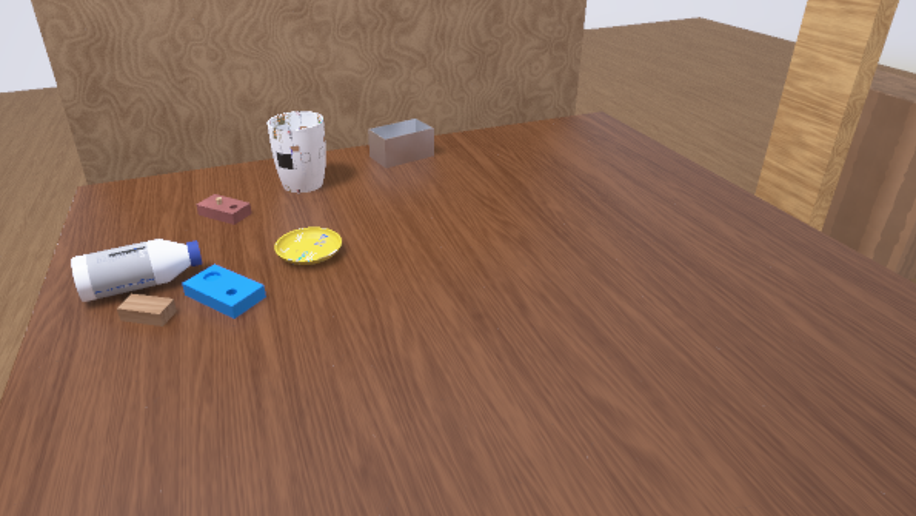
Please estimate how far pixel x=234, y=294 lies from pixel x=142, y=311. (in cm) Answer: Around 9.8 cm
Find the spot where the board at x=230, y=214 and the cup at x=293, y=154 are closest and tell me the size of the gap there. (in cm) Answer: Around 7.6 cm
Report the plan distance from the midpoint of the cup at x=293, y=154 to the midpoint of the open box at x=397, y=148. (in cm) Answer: Around 18.4 cm
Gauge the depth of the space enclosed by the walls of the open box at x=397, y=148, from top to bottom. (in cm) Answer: Around 4.8 cm
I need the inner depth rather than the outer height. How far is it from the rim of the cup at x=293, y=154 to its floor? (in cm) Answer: Around 10.0 cm
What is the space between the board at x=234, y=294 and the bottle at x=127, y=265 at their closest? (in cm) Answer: Around 1.2 cm
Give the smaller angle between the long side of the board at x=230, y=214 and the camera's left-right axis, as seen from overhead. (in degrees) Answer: Around 24°
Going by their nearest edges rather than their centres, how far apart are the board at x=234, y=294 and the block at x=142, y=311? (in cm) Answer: Around 2.5 cm
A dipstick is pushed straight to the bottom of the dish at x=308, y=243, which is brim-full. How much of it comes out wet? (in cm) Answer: Around 1.1 cm
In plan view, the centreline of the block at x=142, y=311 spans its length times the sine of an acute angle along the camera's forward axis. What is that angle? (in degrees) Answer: Around 9°
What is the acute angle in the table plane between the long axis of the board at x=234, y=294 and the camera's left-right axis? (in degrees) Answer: Around 30°
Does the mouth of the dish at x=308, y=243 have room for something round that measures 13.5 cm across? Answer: Nope
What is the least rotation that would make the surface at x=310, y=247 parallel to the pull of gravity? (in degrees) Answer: Around 89°
